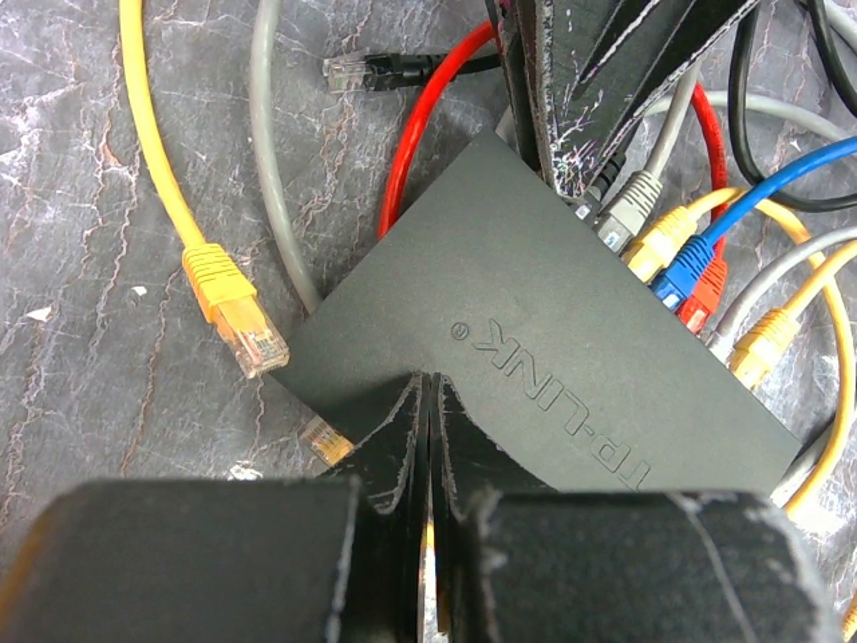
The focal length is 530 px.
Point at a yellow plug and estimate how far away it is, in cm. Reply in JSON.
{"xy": [759, 348], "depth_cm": 19.6}
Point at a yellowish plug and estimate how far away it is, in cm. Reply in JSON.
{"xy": [652, 251], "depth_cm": 18.4}
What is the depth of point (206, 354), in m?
0.17
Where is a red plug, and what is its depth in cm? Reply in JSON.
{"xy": [703, 302], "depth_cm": 19.4}
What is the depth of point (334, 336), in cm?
14.9
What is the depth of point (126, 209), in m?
0.17
